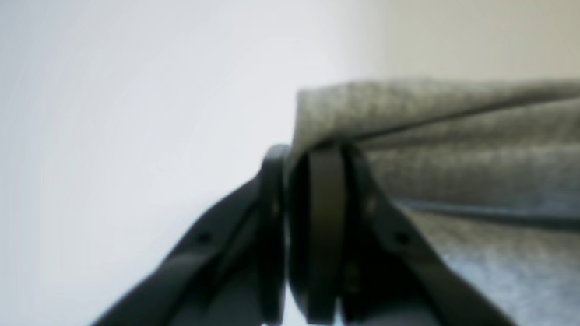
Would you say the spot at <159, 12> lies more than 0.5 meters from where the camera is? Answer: No.
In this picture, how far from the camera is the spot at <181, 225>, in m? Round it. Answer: 0.25
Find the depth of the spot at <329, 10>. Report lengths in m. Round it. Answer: 0.23
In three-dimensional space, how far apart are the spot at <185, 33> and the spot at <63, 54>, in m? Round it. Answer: 0.11
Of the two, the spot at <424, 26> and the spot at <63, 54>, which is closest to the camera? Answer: spot at <424, 26>
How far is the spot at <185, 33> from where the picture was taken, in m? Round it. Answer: 0.27
